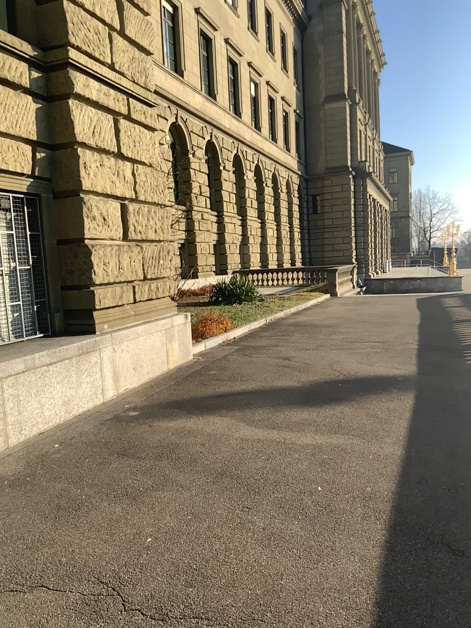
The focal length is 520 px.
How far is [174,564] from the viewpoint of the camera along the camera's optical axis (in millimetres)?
2604

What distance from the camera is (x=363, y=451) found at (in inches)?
157

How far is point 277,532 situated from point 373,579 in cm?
59

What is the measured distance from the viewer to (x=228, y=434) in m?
4.37

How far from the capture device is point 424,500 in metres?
3.24

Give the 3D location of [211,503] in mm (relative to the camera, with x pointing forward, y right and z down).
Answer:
(3227, -145, 1211)

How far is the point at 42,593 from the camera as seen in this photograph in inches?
94.6

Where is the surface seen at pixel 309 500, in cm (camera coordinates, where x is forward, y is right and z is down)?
(325, 46, 120)

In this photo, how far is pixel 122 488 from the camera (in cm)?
343

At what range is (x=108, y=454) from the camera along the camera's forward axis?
400 cm

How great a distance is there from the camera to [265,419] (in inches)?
185

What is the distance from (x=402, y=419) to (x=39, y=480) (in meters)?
3.05

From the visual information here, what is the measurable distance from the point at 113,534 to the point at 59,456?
1292 millimetres

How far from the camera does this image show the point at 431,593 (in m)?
2.37

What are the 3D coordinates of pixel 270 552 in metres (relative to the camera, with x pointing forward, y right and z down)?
(2.70, 0.18, 1.27)
